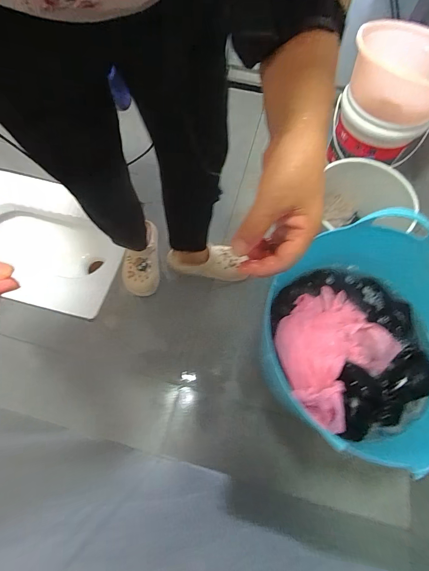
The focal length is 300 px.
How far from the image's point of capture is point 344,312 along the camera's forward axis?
2.204 ft

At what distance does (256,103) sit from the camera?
1.06 metres

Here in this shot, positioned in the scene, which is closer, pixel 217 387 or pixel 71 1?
pixel 71 1

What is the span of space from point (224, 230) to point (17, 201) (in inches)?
28.08

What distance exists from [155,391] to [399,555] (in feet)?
2.13

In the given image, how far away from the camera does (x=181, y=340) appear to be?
0.92 m

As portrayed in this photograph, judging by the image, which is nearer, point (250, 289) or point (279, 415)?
point (279, 415)

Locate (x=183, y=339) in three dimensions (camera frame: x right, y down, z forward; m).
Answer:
(-0.095, 0.164, 0.917)

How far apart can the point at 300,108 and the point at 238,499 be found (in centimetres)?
75.2

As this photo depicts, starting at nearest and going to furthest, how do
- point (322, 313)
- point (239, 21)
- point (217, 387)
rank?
point (239, 21) → point (322, 313) → point (217, 387)

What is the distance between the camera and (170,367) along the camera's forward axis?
0.88 metres

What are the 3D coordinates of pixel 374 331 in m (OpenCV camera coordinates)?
(0.347, 0.100, 0.655)

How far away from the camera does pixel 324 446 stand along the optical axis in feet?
2.64

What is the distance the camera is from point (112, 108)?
53.0 centimetres

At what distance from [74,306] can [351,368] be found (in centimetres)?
92.9

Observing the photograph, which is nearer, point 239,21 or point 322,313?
point 239,21

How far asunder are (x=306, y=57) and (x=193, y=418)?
79.6 cm

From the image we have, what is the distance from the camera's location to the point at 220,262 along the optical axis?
90.7cm

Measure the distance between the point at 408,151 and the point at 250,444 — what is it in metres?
1.00

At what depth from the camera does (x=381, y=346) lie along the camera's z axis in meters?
0.66

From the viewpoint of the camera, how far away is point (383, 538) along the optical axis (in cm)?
65.4

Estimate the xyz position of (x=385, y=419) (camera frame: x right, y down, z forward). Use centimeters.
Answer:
(34.0, 26.7, 59.9)

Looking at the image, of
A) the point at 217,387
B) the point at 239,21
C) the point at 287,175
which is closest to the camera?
the point at 287,175
